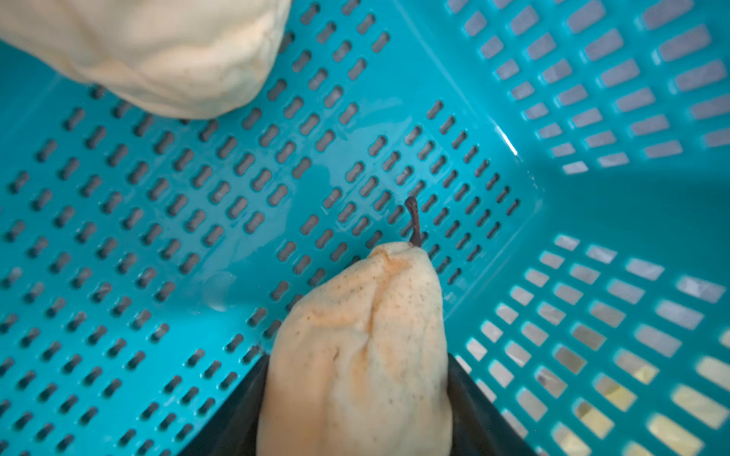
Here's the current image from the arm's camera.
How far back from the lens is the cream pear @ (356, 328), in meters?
0.076
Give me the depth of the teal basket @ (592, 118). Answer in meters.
0.097
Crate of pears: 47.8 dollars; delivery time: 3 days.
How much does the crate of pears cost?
The crate of pears costs 47.8 dollars.
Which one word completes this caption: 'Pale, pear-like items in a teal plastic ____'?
Basket
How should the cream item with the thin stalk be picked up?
Hold it gently around its wide body rather than by the thin stalk.
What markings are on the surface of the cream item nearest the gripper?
Small brown specks
